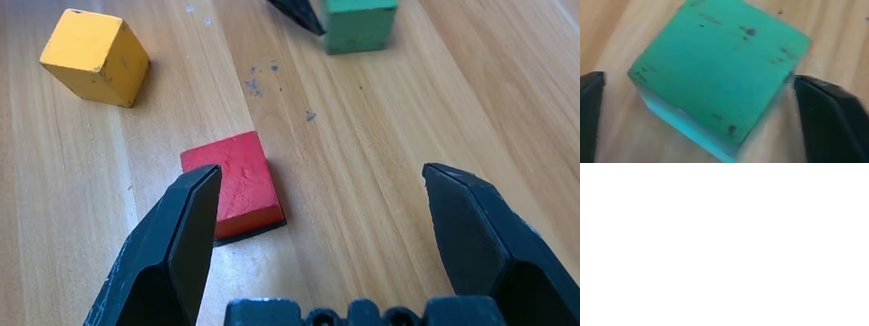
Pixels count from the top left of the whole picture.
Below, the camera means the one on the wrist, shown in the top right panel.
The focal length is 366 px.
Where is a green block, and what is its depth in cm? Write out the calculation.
Pixel: (719, 71)
Opposite edges: (659, 31), (770, 103)
Size in pixels = sqrt((770 - 659)^2 + (103 - 31)^2) = 132 px
Actual size ≈ 3.9 cm
Depth = focal length * actual size / size in pixels = 366 * 3.9 / 132 = 10.8 cm
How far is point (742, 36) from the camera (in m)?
0.107
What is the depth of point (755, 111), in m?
0.098
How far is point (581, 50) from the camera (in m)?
0.159
